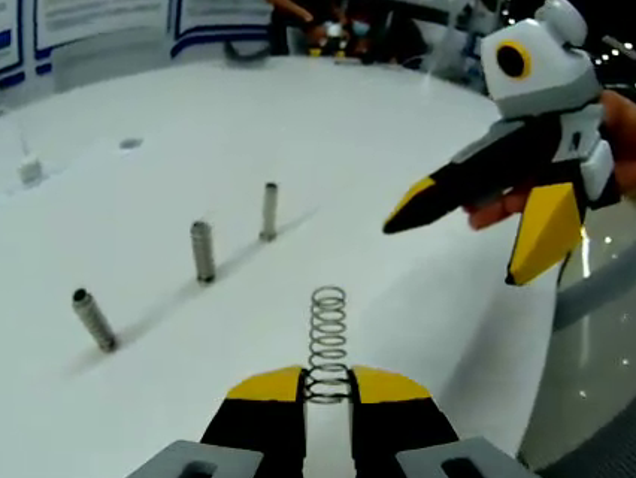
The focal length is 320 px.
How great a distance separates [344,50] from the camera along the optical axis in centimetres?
135.6

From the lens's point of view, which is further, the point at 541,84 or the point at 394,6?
the point at 394,6

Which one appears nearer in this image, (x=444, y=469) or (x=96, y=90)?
(x=444, y=469)

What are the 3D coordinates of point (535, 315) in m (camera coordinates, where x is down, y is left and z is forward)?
(0.082, -0.222, 0.263)

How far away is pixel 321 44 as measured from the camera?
1.300 m

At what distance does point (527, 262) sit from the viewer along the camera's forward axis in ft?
0.350

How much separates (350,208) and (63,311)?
1.030 ft

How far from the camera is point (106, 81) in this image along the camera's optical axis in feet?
2.384

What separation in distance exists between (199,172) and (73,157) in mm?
227

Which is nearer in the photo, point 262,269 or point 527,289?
point 262,269

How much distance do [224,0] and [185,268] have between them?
2427 mm

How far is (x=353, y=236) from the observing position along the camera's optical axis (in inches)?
12.76

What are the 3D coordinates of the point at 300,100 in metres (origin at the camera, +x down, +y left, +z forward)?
(-0.315, 0.040, 0.677)

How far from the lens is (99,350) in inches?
7.09

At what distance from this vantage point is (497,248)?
0.343m

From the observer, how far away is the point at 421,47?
1.978 meters

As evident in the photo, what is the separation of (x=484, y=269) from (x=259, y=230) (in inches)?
9.54
